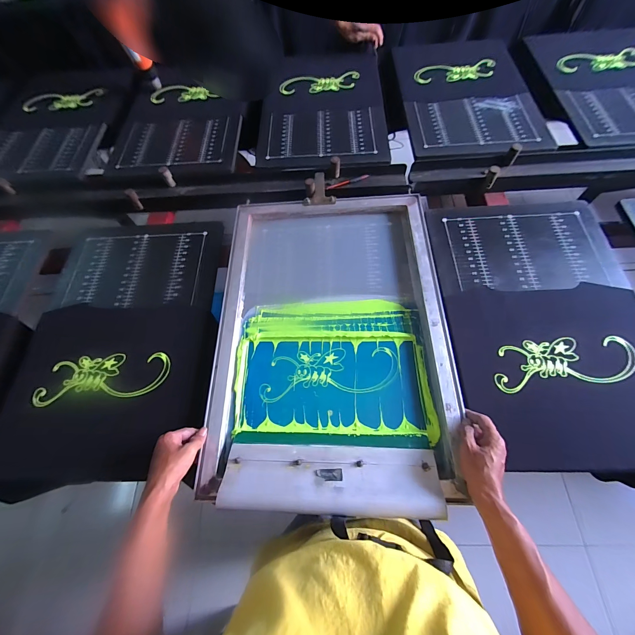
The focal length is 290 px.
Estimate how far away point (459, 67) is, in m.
0.964
